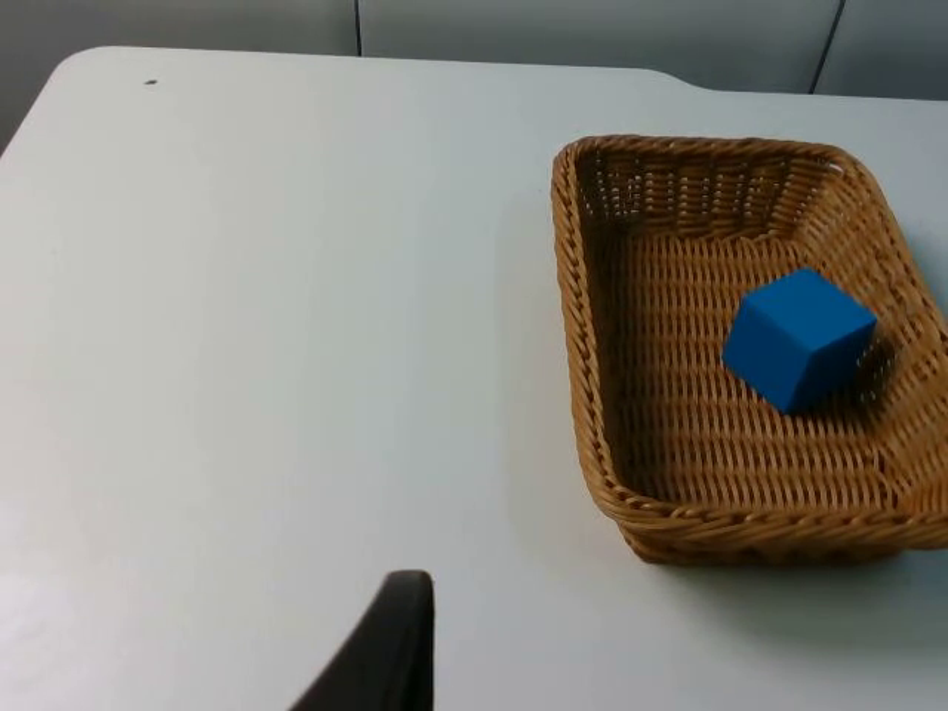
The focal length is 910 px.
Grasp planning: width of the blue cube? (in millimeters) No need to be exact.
The blue cube: about 78 millimetres.
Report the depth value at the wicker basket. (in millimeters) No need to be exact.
I'd say 614 millimetres.
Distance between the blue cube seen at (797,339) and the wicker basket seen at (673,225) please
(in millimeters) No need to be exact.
Roughly 166 millimetres in a straight line.
